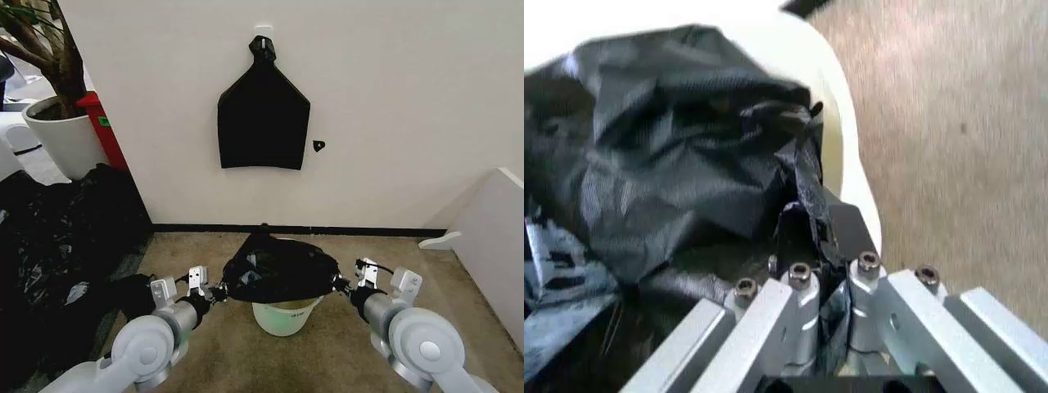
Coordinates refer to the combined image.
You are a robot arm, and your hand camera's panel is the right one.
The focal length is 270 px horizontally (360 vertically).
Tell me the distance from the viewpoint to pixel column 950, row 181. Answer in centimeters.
About 38 cm.
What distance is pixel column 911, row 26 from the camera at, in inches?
The camera is 18 in from pixel column 911, row 26.
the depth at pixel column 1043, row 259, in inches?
Maybe 12 in.
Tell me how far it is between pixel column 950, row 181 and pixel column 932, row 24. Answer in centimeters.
Around 21 cm, point to point.
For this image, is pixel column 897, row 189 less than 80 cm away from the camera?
yes
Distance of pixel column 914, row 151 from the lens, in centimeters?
41 cm.
